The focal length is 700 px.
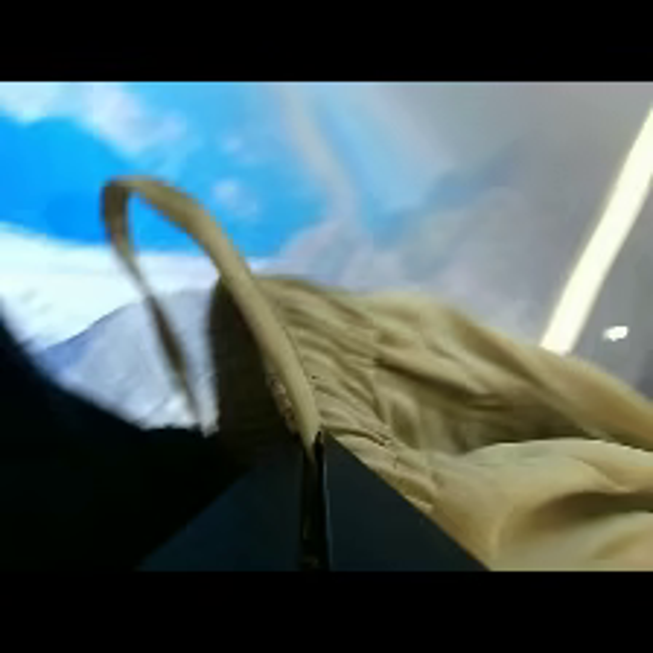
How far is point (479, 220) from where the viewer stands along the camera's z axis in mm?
381

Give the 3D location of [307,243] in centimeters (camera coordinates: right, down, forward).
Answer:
(0.1, -4.5, 32.9)

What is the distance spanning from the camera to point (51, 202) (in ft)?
0.863

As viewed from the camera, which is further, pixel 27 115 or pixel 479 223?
pixel 479 223

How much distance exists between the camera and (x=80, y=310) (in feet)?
0.891

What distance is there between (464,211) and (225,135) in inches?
5.64

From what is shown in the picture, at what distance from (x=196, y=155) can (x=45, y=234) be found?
0.071 m

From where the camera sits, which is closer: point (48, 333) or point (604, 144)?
point (48, 333)

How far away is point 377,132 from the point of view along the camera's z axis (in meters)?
0.342

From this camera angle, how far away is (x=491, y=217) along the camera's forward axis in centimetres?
38.5

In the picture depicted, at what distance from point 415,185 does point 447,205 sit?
0.94 inches

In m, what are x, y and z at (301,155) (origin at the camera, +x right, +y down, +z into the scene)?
(-0.001, -0.083, 0.320)

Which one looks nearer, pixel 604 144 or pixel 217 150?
pixel 217 150

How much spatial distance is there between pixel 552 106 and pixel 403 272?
134mm

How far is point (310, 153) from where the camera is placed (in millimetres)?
322

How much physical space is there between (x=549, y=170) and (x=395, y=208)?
0.109 m

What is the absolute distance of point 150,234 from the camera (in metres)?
0.284

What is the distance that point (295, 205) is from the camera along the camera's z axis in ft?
1.060

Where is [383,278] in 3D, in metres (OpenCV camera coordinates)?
(0.040, -0.031, 0.357)

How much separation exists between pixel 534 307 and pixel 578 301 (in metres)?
0.036

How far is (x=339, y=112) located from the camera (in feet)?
1.076
